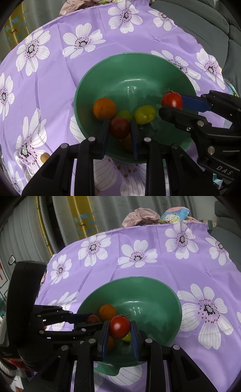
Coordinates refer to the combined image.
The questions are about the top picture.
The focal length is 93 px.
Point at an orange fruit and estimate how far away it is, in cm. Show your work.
Position in the image: (104, 108)
Edge pixels: (92, 108), (116, 108)
Span in the image = 116 - 92 = 24 px
True span: about 4.4 cm
Distance from the camera = focal length * true span / span in the image = 93 * 4.4 / 24 = 17.1 cm
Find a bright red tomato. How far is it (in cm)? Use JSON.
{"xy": [172, 101], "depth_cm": 8.8}
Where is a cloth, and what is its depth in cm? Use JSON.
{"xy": [52, 93], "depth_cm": 22.8}
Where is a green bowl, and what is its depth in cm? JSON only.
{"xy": [135, 68], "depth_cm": 20.6}
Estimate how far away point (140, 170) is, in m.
0.120
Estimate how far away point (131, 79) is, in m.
0.222
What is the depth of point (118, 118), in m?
0.111
